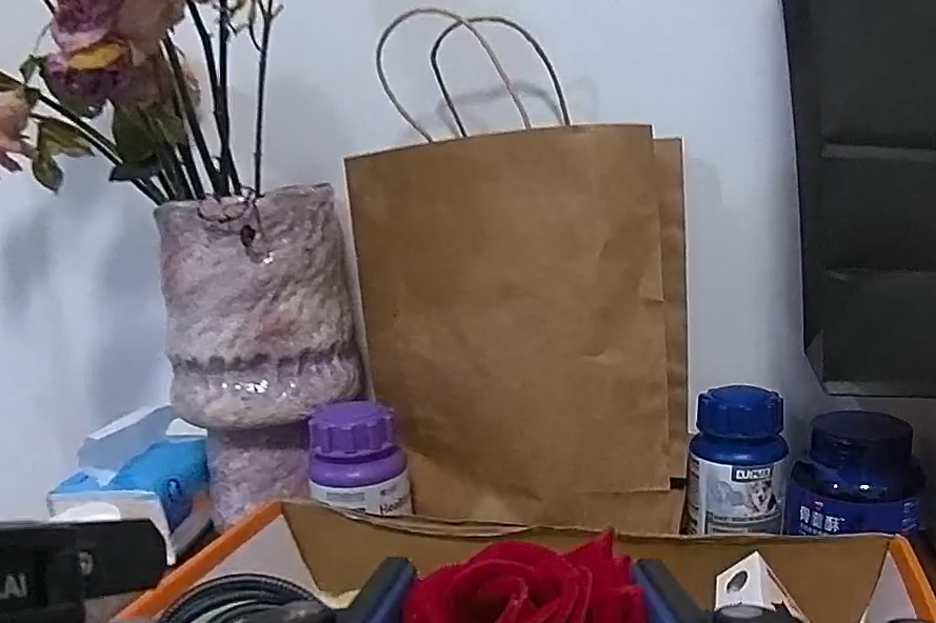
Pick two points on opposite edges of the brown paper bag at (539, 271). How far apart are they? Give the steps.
Physical span ≈ 20.8 cm
Edges: (358, 273), (683, 270)
Span in pixels = sqrt((683 - 358)^2 + (273 - 270)^2) = 325 px
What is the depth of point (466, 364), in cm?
46.9
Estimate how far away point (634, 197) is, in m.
0.429
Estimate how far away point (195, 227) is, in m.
0.434
